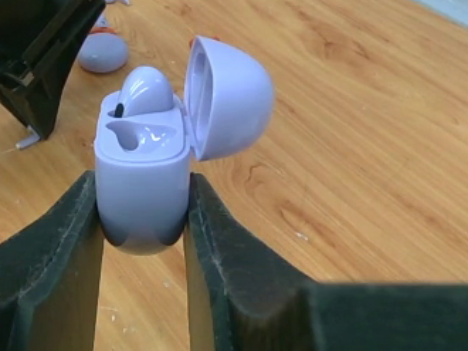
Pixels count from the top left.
Measure how far the charging case @ (146, 152) and the earbud @ (146, 93) are from each other. Report lengths in cm. No need to be exact. Spell it out.
=> two centimetres
